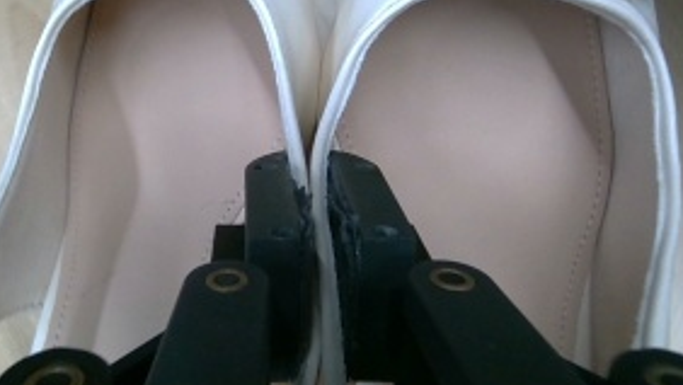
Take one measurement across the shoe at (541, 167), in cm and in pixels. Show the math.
True size: about 6.3 cm
Edges: (311, 166), (676, 169)
Apparent size = sqrt((676 - 311)^2 + (169 - 166)^2) = 365 px
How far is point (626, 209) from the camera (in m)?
0.095
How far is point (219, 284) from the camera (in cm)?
7.0
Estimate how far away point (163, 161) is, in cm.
12.3
